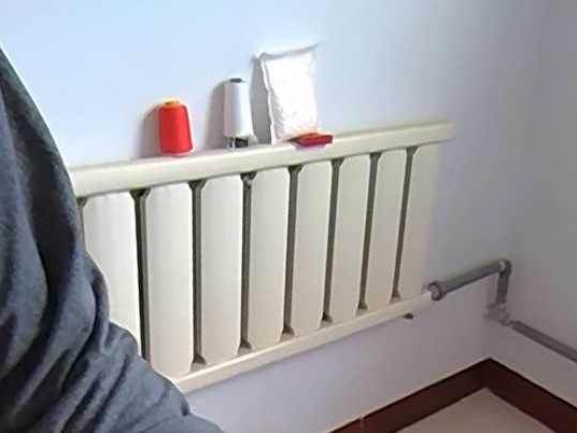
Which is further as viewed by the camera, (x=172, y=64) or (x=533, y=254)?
(x=533, y=254)

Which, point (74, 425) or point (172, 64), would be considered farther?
point (172, 64)

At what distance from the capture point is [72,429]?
369 millimetres

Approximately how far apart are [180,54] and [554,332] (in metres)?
1.305

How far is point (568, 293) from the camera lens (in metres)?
1.807

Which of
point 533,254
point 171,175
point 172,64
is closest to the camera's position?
point 171,175

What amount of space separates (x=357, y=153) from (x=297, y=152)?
0.552 feet

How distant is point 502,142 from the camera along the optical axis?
5.458 feet

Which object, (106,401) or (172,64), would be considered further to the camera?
(172,64)

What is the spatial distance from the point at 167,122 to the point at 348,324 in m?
0.723

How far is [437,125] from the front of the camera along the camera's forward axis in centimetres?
157.6

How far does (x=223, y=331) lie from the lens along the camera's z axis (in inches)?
53.58

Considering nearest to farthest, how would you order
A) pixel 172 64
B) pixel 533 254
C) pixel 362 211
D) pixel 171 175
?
pixel 171 175
pixel 172 64
pixel 362 211
pixel 533 254

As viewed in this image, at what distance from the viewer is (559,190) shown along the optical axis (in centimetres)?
166.5

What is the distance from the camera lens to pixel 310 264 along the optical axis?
1.497 metres

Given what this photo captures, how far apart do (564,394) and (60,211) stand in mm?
1882

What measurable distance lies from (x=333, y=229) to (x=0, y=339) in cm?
117.9

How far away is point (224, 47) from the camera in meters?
1.254

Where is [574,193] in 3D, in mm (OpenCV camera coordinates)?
(727, -59, 1643)

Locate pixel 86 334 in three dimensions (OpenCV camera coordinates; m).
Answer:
(-0.119, 0.070, 0.386)

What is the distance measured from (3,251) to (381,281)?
1371 mm

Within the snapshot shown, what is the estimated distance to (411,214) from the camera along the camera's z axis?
1.622 m

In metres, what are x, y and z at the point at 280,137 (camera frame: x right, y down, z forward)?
(-0.016, -0.156, 1.284)
